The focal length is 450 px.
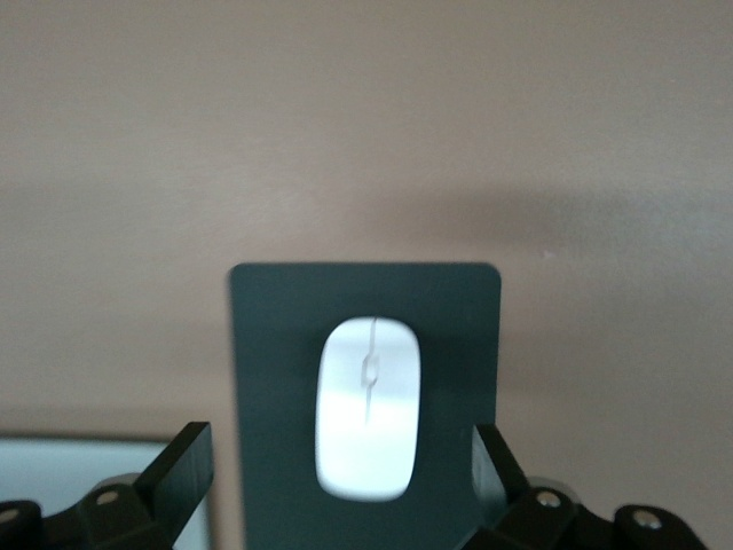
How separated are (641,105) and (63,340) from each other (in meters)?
0.37

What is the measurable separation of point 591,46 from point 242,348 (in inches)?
10.45

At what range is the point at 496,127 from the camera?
0.817 feet

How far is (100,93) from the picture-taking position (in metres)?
0.26

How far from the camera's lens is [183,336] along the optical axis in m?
0.28

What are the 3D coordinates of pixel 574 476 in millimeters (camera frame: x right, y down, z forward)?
(129, 124, 278)

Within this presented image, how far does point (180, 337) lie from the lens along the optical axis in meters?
0.28

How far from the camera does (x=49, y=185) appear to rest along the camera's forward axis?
26.6cm

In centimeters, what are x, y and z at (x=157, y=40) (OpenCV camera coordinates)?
(-12.1, -13.6, 25.1)

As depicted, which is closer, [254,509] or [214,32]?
[214,32]

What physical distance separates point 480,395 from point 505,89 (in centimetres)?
17.9

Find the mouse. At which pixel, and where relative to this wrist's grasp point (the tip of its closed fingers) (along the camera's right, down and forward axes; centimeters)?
(369,408), offset (1.0, 1.3, 9.5)

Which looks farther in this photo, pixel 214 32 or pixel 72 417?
pixel 72 417

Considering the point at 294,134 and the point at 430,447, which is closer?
the point at 294,134

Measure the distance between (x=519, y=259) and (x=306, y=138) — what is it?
0.14m

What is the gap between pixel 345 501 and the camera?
28.8 cm

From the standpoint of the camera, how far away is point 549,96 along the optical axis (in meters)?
0.24

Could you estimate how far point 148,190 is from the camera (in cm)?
26.4
